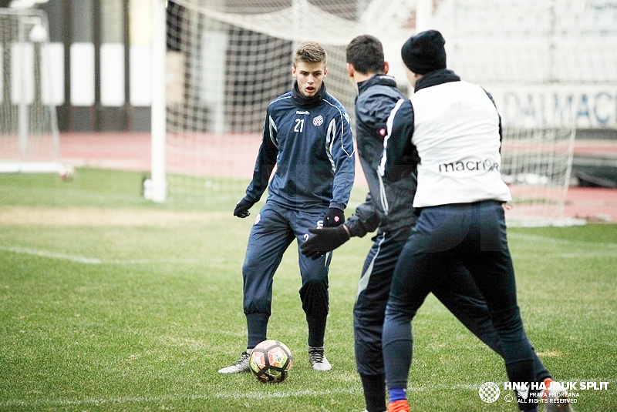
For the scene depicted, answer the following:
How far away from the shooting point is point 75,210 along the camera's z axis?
90.2 ft

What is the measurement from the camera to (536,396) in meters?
8.09

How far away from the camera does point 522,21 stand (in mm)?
32344

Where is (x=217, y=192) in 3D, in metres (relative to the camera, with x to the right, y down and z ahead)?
(-1.96, -0.30, 33.91)

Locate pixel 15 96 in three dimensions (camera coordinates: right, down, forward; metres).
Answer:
(-10.10, -3.78, 54.44)

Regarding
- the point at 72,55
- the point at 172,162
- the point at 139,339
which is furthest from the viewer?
the point at 72,55

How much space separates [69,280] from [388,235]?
8533 mm

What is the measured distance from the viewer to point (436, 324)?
527 inches

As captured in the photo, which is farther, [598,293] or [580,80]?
[580,80]

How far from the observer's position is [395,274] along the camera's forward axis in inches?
312

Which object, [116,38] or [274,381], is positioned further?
[116,38]

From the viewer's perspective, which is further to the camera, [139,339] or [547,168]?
[547,168]

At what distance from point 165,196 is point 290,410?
21.8m

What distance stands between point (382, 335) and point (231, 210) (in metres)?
20.5

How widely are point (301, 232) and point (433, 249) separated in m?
3.05

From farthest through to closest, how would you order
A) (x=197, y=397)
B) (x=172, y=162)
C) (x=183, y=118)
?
(x=183, y=118) → (x=172, y=162) → (x=197, y=397)

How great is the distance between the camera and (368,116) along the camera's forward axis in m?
8.22

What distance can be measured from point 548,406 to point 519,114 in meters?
19.1

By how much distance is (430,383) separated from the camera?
33.0 feet

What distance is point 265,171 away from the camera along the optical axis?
11.3m

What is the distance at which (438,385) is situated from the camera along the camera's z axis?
10.00 m

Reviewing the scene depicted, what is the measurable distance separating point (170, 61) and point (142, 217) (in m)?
44.4

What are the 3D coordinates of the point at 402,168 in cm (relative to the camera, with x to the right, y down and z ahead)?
(48, -19, 812)
